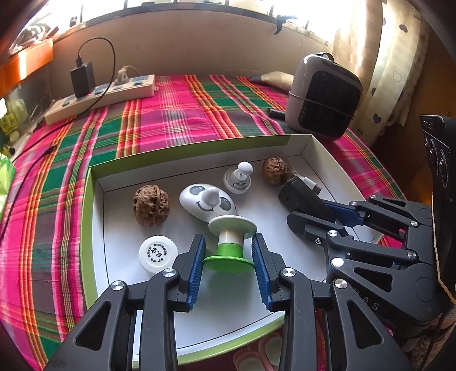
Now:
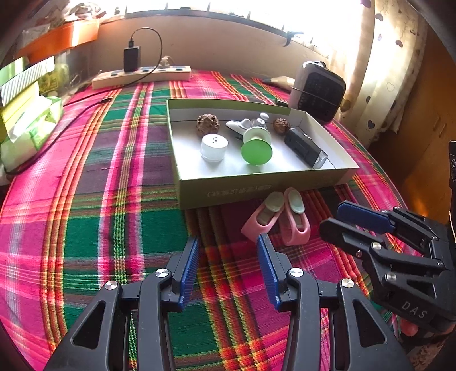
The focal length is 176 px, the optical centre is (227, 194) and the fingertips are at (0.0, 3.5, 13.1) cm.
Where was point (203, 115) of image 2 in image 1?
[139, 195]
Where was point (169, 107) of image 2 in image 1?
[95, 177]
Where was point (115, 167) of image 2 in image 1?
[56, 281]
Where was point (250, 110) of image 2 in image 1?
[226, 151]
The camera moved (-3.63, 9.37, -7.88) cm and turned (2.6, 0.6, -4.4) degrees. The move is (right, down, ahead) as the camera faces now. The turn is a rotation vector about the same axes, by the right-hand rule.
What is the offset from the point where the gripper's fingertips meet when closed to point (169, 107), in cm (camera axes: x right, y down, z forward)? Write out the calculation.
In image 1: (95, 177)
Lens distortion: too large to triangulate
Depth by eye: about 19.9 cm
Right of the camera: about -7.5 cm
Down from the camera: about -11.2 cm
Offset = (right, down, depth) - fingertips = (-7.5, -11.2, 19.9) - (0.0, 3.5, 13.1) = (-7.5, -14.7, 6.8) cm
Between the fingers? no
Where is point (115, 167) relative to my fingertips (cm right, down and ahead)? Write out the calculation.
In image 1: (56, 281)
Lens distortion: too large to triangulate
Depth by eye: about 15.3 cm
Right of the camera: about -11.5 cm
Down from the camera: about -2.7 cm
Offset = (right, down, depth) - fingertips = (-11.5, -2.7, 15.3) - (0.0, 3.5, 13.1) = (-11.5, -6.2, 2.2) cm
Between the fingers? no
